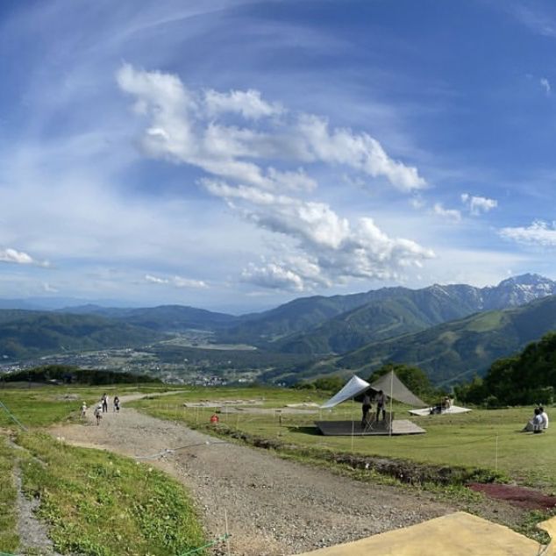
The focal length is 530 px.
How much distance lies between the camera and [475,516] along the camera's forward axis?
725 inches

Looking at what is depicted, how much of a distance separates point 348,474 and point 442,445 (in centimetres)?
739

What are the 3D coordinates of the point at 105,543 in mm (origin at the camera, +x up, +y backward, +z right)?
(-7358, -14781, -4779)

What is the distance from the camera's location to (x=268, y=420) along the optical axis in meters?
53.4

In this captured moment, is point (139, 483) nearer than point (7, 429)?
Yes

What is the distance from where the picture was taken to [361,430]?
40156 mm

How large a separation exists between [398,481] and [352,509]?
15.7 feet

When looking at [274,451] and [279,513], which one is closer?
[279,513]

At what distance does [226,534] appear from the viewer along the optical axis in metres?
18.8

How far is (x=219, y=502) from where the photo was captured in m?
23.3

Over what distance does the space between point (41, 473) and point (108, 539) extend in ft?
18.9

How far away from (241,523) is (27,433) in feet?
58.4

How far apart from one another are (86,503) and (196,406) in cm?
6073

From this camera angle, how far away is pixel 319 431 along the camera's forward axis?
135 feet

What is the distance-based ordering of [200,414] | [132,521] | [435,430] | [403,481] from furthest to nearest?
[200,414], [435,430], [403,481], [132,521]

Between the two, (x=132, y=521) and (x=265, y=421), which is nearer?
(x=132, y=521)

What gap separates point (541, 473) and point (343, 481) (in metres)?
8.88

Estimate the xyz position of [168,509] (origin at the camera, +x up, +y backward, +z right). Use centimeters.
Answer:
(-877, -2014, -413)

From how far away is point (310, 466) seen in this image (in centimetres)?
2978

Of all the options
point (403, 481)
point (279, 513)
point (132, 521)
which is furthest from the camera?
point (403, 481)

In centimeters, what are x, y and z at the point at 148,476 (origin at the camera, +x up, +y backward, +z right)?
(-922, -2475, -601)

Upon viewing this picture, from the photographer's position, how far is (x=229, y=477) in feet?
92.6

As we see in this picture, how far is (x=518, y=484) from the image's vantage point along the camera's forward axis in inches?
870
